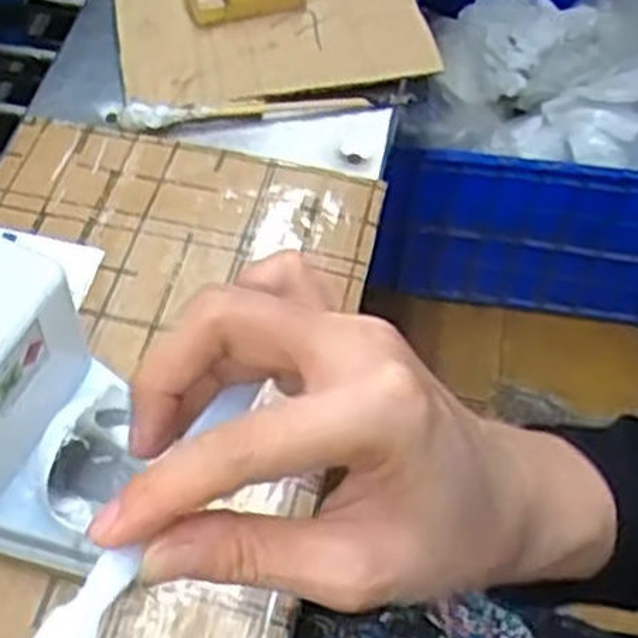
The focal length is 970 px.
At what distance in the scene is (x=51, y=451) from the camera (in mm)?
413

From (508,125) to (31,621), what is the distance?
3.648 ft

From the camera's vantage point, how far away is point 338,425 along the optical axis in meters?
0.237

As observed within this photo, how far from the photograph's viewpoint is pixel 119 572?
0.778 feet

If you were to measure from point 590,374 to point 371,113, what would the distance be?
1.007 metres

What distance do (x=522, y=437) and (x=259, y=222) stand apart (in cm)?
29.0

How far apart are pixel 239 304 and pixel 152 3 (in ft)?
1.668

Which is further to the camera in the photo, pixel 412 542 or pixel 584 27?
pixel 584 27

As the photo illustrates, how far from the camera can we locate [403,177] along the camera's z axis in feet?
4.390

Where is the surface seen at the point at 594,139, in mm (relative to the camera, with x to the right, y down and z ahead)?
(358, -239, 1323)

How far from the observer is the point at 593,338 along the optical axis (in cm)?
158.1

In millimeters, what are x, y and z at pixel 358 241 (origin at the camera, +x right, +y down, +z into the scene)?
(22, -45, 563)

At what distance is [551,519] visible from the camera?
0.293 m

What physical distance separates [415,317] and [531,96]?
0.371m

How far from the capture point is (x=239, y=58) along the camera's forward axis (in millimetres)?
652

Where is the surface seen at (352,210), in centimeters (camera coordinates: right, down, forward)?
(1.9, -6.5, 58.1)

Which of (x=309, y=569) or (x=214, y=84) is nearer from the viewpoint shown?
(x=309, y=569)

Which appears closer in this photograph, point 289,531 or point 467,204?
point 289,531

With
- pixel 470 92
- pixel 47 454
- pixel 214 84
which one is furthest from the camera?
pixel 470 92

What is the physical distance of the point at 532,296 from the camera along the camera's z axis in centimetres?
154.1

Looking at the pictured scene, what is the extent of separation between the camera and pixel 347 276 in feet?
1.823

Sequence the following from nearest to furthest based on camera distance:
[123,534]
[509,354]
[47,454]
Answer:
[123,534], [47,454], [509,354]

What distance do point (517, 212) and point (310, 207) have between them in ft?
2.843
